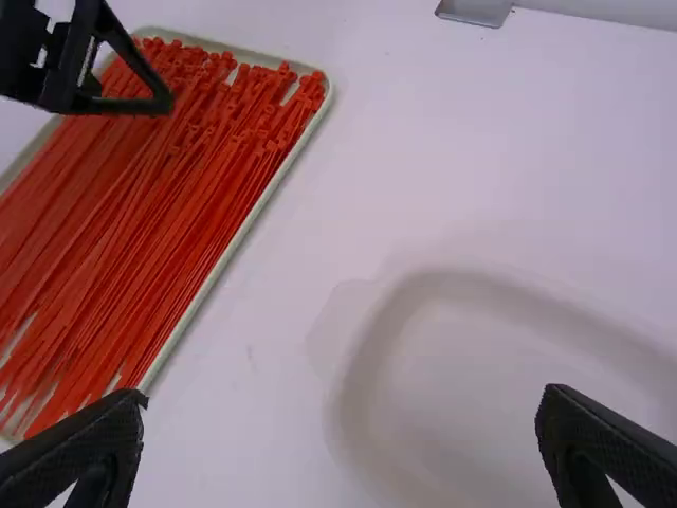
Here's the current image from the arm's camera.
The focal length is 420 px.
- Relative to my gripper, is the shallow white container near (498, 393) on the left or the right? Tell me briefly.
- Right for the shallow white container near (498, 393).
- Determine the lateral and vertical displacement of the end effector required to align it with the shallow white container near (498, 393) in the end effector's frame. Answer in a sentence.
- It's 94 millimeters right and 108 millimeters down.
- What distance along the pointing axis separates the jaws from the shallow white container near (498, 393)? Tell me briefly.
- 118 millimeters forward.
